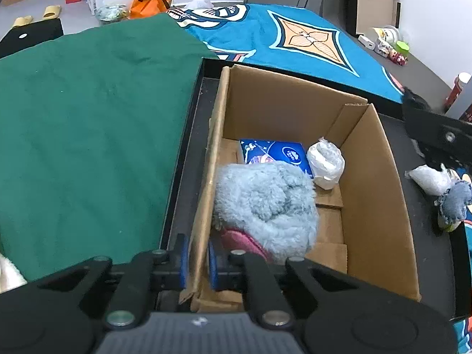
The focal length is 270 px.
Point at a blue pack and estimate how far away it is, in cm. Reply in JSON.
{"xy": [274, 153], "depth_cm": 25.2}
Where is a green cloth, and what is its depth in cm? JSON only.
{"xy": [59, 139], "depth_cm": 28.9}
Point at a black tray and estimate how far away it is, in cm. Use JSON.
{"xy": [183, 160], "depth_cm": 26.6}
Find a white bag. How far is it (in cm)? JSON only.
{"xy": [326, 164], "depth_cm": 23.3}
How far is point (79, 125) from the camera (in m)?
0.302
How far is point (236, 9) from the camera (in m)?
0.505
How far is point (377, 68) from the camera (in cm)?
44.2
